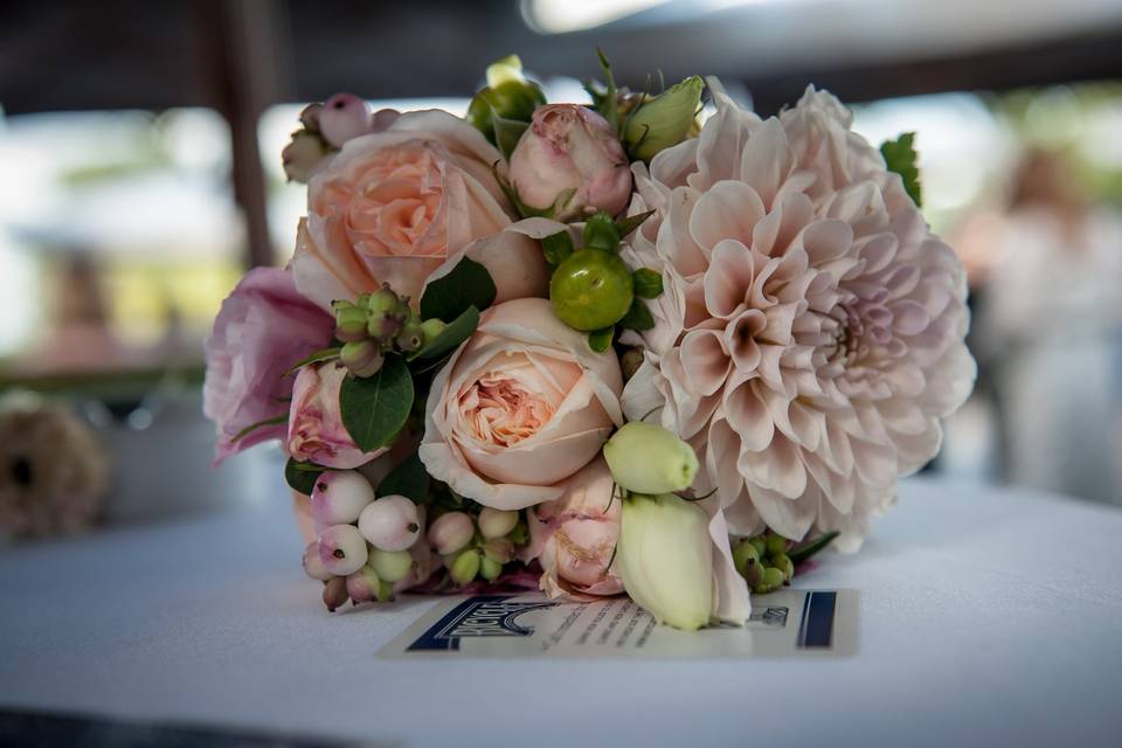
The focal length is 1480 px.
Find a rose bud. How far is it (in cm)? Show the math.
Pixel: (667, 559)
Opposite edges: (649, 496), (688, 630)
Apparent span = √((688 - 649)² + (630 - 496)²) = 140 px
Real span ≈ 3.2 cm
Depth = focal length × real span / apparent span = 1480 × 3.2 / 140 = 33.8 cm
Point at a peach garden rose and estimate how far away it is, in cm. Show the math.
Pixel: (409, 213)
Opposite edges: (299, 227), (507, 206)
Apparent span = √((507 - 299)² + (227 - 206)²) = 209 px
Real span ≈ 5.2 cm
Depth = focal length × real span / apparent span = 1480 × 5.2 / 209 = 36.8 cm
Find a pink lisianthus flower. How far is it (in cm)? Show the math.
Pixel: (258, 357)
Opposite edges: (219, 462), (286, 272)
Apparent span = √((286 - 219)² + (462 - 272)²) = 201 px
Real span ≈ 5.2 cm
Depth = focal length × real span / apparent span = 1480 × 5.2 / 201 = 38.3 cm
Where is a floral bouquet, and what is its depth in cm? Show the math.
Pixel: (591, 347)
Opposite edges: (212, 365), (965, 324)
Apparent span = √((965 - 212)² + (365 - 324)²) = 754 px
Real span ≈ 18.5 cm
Depth = focal length × real span / apparent span = 1480 × 18.5 / 754 = 36.3 cm
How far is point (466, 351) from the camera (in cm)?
35.6
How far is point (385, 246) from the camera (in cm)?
36.8
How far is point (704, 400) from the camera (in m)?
0.361
